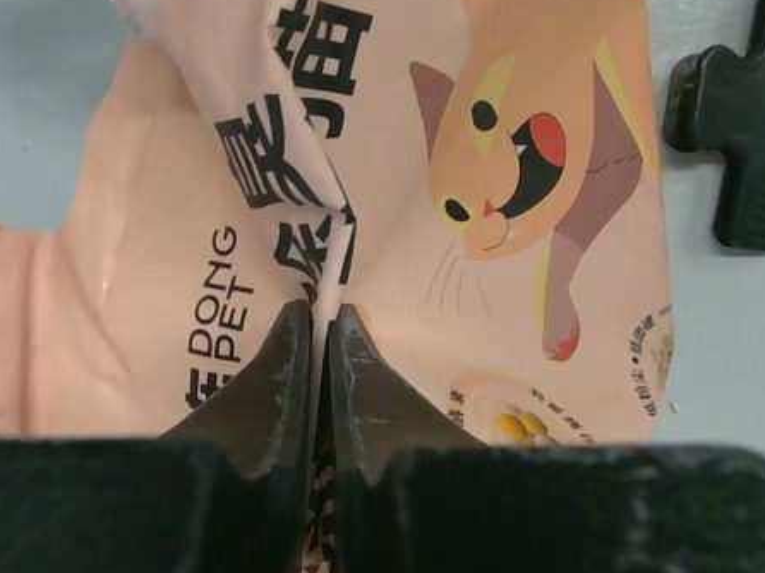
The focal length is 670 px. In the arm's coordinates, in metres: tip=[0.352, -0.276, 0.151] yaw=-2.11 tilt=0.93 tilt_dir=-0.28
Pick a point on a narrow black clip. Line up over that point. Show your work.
Narrow black clip: pixel (736, 105)
Where the gripper would land: (430, 268)
Error right in the image: about 0.111 m
Error up in the image: about 0.060 m
Image right, in the arm's axes = (cos(yaw), sin(yaw)) = (cos(-2.11), sin(-2.11)) = (-0.513, -0.858)
Image up, in the arm's axes = (-sin(yaw), cos(yaw)) = (0.858, -0.513)
Move = error right * image right + error up * image up = 0.111 * (-0.513, -0.858) + 0.060 * (0.858, -0.513) = (-0.005, -0.126) m
Goal = tip + move = (0.352, -0.276) + (-0.005, -0.126) = (0.347, -0.402) m
Length of the move = sqrt((-0.005)^2 + (-0.126)^2) = 0.126 m
Lined up before the move (within 0.02 m)? 0.126 >= 0.02, so no
